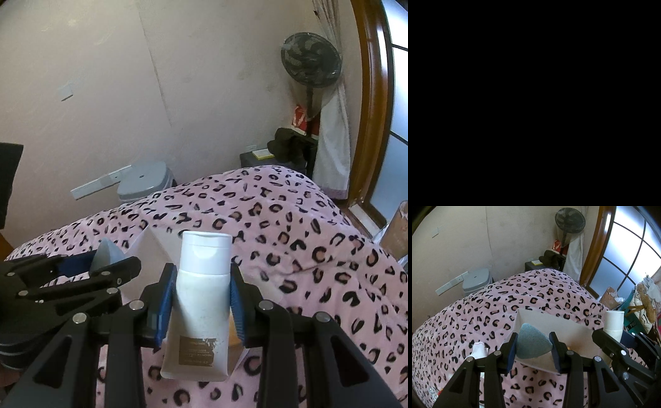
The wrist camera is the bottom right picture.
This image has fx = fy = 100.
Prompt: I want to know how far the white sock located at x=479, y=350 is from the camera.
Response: About 26.4 cm.

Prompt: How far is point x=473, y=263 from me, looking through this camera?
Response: About 80.7 cm.

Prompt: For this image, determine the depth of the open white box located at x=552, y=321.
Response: About 19.6 cm.

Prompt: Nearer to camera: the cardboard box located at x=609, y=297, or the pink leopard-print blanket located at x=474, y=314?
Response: The pink leopard-print blanket.

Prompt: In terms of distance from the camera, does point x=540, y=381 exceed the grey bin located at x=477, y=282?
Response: No.

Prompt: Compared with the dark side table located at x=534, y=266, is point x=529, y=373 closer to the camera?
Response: Yes.

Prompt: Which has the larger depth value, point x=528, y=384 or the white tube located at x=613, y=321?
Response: Point x=528, y=384.

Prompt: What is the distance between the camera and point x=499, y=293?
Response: About 46.4 cm.

